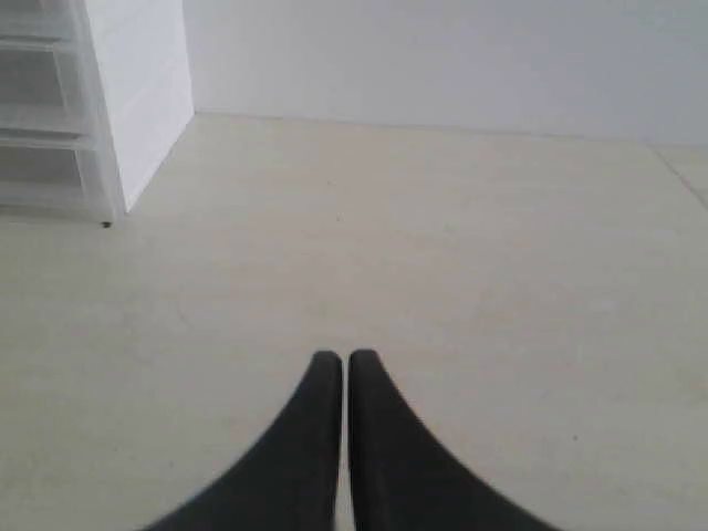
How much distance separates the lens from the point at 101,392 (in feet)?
0.897

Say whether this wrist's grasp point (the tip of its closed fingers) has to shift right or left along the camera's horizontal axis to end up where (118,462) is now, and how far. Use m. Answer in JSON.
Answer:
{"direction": "left", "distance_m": 0.102}

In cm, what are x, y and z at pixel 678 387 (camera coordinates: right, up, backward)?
(17.7, -7.8, -29.9)

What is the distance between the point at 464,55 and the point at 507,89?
56 mm

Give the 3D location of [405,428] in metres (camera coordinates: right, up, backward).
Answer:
(0.008, -0.028, -0.084)

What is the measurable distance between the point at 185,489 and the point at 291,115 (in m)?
0.416

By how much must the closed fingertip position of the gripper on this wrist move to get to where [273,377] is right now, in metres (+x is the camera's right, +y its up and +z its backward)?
(-0.041, -0.039, -0.167)

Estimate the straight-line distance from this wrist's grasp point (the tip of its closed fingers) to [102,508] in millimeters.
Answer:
165

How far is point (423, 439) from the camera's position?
8.1 cm

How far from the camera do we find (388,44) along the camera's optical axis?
52.8 centimetres

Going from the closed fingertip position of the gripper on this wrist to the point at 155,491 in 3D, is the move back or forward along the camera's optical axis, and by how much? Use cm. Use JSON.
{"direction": "forward", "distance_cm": 11.2}

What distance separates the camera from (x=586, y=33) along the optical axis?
0.514 meters

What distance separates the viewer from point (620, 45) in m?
0.519

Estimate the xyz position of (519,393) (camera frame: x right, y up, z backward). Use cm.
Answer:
(8.8, -7.9, -28.8)

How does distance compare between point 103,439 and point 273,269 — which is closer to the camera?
point 103,439

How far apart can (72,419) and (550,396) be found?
0.777 ft

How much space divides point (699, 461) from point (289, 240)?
0.270 metres

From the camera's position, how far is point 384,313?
33.3cm

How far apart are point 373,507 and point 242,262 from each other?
31.3cm

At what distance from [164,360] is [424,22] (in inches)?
15.27

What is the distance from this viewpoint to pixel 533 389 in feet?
0.951

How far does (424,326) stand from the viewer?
326 millimetres

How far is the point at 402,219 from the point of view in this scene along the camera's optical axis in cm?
42.6
